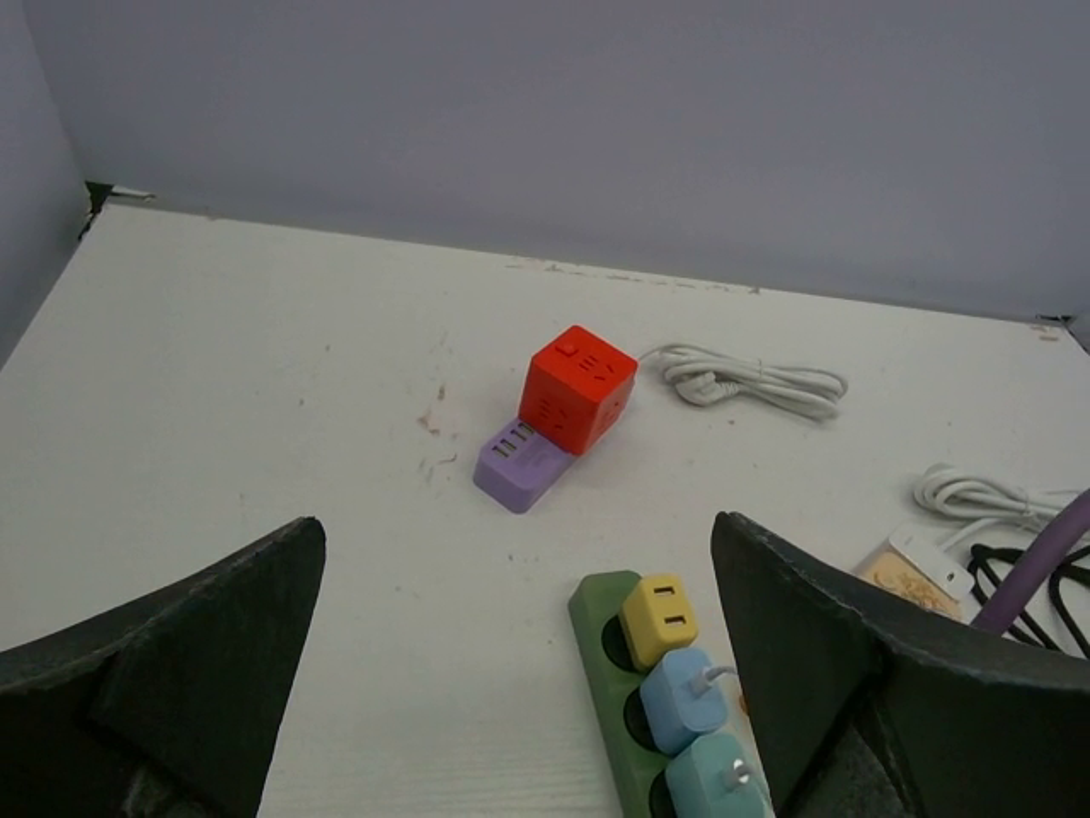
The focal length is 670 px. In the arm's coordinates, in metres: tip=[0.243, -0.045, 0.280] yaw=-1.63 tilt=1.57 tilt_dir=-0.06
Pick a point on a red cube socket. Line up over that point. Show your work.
Red cube socket: pixel (579, 389)
Going straight down, the gripper lands at: (431, 802)
Gap right in the image ≈ 0.067 m
Gap up in the image ≈ 0.231 m
Image right, in the arm's axes = (cos(yaw), sin(yaw)) = (cos(-1.63), sin(-1.63)) = (-0.059, -0.998)
Image up, in the arm's axes = (-sin(yaw), cos(yaw)) = (0.998, -0.059)
Move = gap right × image right + gap up × image up = 0.067 × (-0.059, -0.998) + 0.231 × (0.998, -0.059) = (0.227, -0.080) m
Goal = tip + move = (0.243, -0.045) + (0.227, -0.080) = (0.470, -0.125) m
Distance to move = √(0.227² + (-0.080)²) = 0.241 m
Lined up before moving (within 0.02 m)? 0.241 ≥ 0.02, so no
